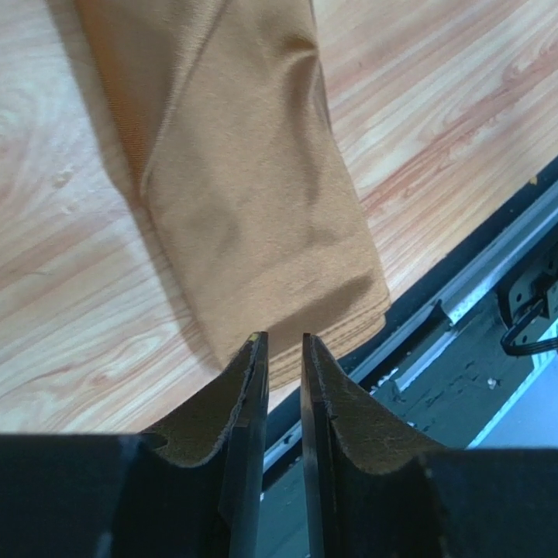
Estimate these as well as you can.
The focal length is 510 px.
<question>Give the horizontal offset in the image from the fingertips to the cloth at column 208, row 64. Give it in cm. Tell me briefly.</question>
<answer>Roughly 2.7 centimetres left.</answer>
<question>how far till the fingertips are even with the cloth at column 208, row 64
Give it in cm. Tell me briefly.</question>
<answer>Around 8.9 centimetres forward.</answer>
